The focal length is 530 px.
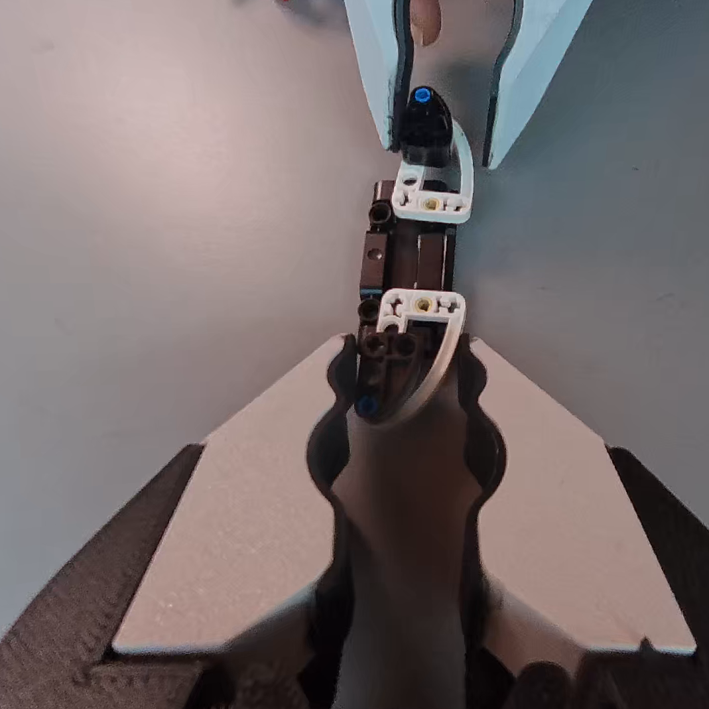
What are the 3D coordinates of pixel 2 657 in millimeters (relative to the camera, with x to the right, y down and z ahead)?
(-40, 36, 64)

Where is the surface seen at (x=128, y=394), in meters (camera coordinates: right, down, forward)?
(-0.067, 0.014, 0.172)

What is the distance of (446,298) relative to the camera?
0.147 metres

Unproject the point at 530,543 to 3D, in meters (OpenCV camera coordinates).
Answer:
(0.026, 0.028, 0.072)

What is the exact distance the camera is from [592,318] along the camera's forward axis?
151 mm

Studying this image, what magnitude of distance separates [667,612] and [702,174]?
149mm

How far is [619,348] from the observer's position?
146 mm

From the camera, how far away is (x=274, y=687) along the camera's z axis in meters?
0.057

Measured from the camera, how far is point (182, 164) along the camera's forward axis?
0.661 ft

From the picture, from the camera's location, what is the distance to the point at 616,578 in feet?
0.216

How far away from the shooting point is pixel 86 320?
0.607 ft

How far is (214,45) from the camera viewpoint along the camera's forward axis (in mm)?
219

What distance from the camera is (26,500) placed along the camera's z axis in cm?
16.6
